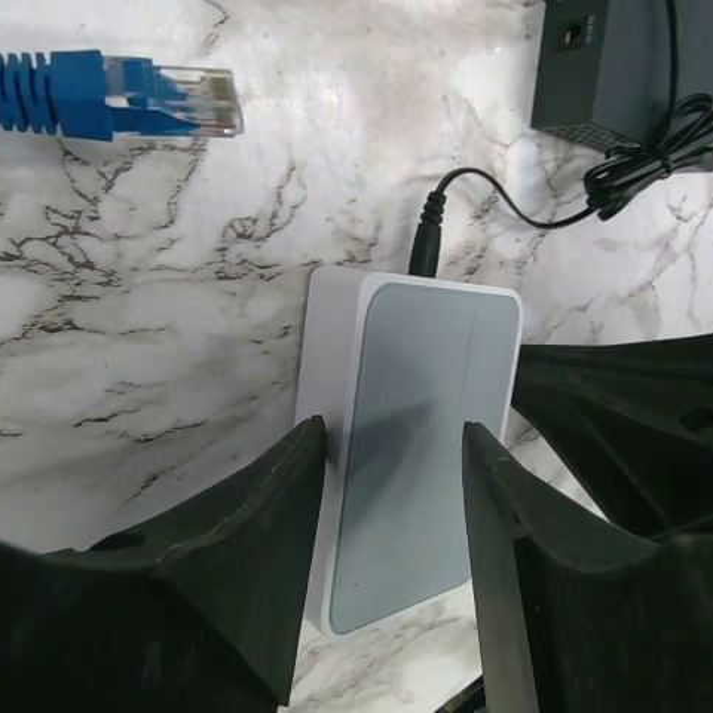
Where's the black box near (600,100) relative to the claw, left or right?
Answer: That's right.
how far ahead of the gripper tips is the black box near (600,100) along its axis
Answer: The black box near (600,100) is 4.2 in ahead.
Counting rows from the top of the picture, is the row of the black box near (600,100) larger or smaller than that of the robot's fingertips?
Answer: The row number is smaller for the black box near (600,100).
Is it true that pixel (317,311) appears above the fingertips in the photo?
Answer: Yes.
